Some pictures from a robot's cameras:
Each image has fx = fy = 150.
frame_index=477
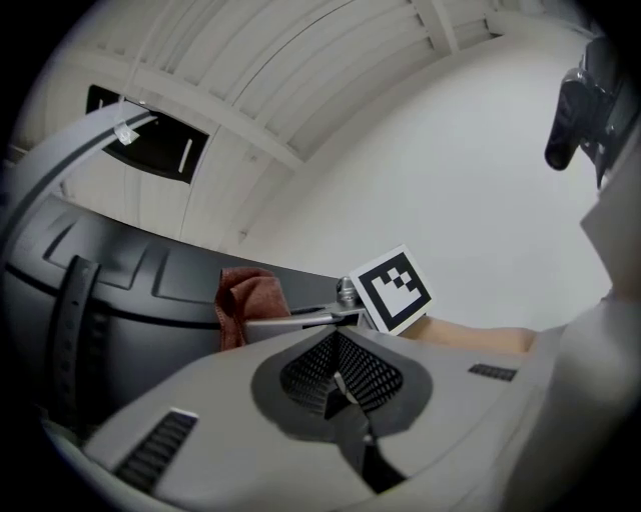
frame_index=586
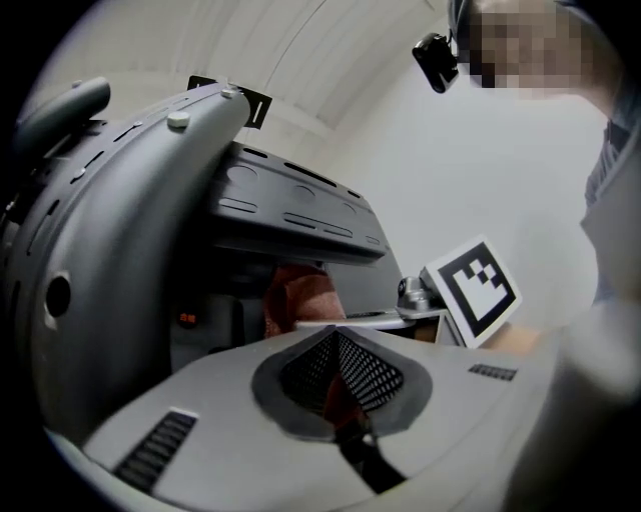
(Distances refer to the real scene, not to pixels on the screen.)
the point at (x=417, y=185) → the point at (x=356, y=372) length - 69.3 centimeters
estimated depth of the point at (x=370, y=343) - 7.9 centimeters
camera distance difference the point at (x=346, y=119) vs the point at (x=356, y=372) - 89.1 centimeters
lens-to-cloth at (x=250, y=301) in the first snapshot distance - 13.9 centimeters
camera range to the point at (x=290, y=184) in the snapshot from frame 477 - 112.3 centimeters
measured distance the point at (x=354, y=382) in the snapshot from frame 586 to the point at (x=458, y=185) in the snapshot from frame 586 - 65.0 centimeters
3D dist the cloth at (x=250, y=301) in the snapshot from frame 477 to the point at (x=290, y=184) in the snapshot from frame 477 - 117.2 centimeters
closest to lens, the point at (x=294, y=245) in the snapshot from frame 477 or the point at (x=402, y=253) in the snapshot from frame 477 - the point at (x=402, y=253) in the snapshot from frame 477
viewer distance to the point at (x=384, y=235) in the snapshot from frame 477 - 56.6 centimeters
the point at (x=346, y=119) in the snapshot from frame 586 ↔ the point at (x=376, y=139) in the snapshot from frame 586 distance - 51.1 centimeters
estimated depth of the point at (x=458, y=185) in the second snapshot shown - 40.7 centimeters
